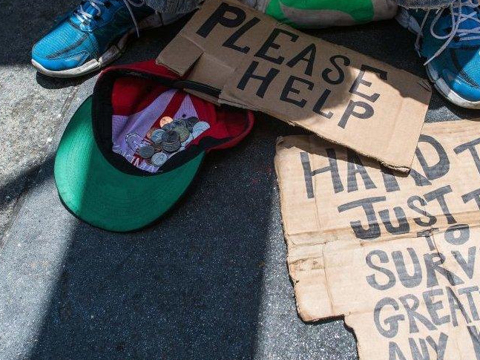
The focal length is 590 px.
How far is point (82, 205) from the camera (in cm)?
72.6
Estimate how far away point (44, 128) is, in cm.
82.5
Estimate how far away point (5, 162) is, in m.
0.796
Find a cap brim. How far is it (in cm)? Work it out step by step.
Pixel: (111, 182)
Edges: (55, 156), (169, 208)
Size in the image = sqrt((169 - 55)^2 + (208 - 156)^2) = 125 px
Physical size ≈ 15.6 cm
Distance from the camera = focal length * physical size / size in the image = 590 * 15.6 / 125 = 73.6 cm
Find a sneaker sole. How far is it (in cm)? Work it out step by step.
Pixel: (110, 50)
Edges: (47, 75), (183, 14)
Size in the image = sqrt((183 - 47)^2 + (75 - 14)^2) = 149 px
Physical size ≈ 22.3 cm
Distance from the camera = focal length * physical size / size in the image = 590 * 22.3 / 149 = 88.3 cm
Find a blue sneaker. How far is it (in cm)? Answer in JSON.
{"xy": [462, 53], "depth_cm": 81.5}
